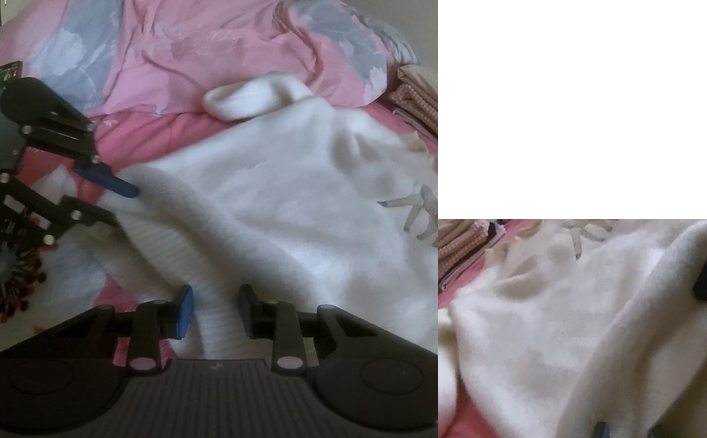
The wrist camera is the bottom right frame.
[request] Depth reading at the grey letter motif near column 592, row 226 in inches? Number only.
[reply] 15.3
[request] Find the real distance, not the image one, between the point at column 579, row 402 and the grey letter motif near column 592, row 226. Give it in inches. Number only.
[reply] 11.8
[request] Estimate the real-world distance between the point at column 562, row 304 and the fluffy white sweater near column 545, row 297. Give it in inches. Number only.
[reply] 1.5
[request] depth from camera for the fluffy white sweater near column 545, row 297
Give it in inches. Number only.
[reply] 12.9
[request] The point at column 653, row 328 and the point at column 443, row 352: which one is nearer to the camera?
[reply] point at column 653, row 328
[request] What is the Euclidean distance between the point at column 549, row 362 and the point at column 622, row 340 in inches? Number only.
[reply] 3.9
